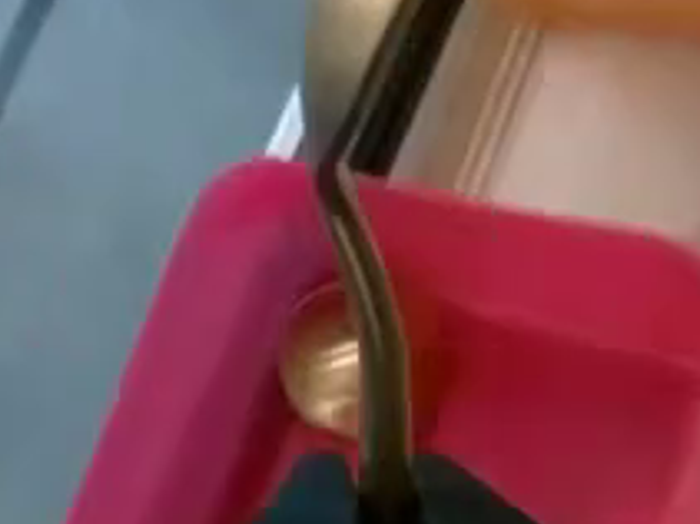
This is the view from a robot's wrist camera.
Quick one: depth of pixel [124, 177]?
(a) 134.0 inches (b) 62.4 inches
b
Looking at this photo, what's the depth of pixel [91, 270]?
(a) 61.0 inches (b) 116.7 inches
a
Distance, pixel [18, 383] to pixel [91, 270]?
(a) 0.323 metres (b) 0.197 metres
b
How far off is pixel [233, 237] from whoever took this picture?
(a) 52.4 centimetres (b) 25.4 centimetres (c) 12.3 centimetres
b
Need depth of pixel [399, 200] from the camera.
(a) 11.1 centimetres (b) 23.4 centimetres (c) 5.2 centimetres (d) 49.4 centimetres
b
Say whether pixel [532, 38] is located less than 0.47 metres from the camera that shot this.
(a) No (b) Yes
b
